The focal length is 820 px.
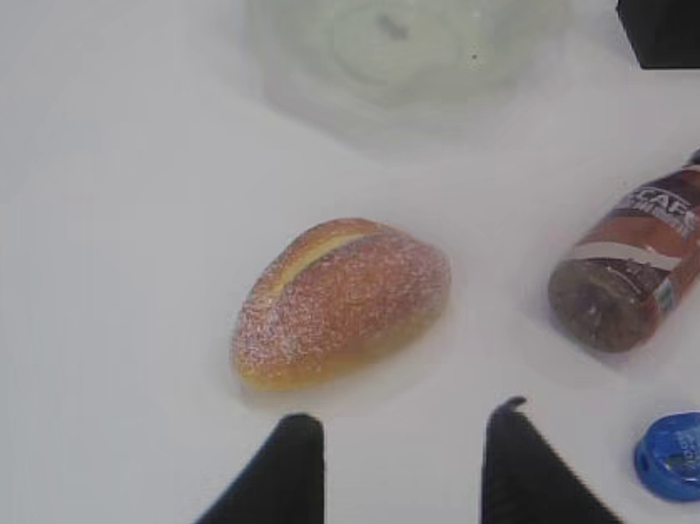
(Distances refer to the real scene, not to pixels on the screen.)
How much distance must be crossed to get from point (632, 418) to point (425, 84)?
0.828 ft

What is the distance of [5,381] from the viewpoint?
39.4 cm

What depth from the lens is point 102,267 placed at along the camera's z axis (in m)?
0.437

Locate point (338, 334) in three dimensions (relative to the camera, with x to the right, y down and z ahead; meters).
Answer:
(-0.005, 0.032, 0.357)

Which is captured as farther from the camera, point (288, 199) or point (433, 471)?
point (288, 199)

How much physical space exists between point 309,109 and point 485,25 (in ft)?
0.475

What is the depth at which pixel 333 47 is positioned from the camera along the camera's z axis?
0.554 m

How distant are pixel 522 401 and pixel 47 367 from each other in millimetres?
227

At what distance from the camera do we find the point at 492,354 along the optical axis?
41.2 centimetres

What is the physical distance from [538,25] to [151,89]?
9.78 inches

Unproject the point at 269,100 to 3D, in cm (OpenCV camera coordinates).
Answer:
(-5.0, -10.2, 52.1)

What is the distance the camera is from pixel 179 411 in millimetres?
387

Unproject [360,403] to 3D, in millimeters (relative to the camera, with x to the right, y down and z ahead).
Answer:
(5, 67, 393)

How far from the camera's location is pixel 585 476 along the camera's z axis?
1.227 ft

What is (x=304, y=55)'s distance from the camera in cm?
53.7

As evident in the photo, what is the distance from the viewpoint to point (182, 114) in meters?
0.511

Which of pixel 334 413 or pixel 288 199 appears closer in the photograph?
pixel 334 413

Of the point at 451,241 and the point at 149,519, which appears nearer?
the point at 149,519

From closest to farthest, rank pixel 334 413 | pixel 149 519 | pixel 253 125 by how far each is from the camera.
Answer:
1. pixel 149 519
2. pixel 334 413
3. pixel 253 125

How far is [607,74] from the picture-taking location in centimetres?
55.3

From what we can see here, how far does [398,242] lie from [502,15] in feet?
0.829

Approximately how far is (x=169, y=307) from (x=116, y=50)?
21.1 cm

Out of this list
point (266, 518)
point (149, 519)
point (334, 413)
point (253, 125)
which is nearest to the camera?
point (266, 518)
